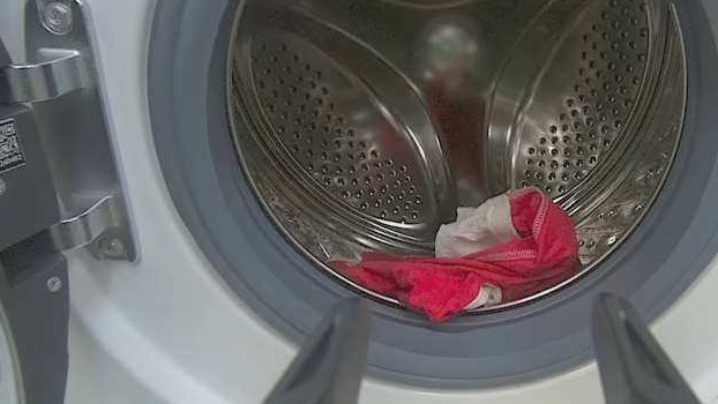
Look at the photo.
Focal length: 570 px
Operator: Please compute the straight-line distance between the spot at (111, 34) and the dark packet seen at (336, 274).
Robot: No dark packet in view, so I can't say.
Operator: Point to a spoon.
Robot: I don't see a spoon.
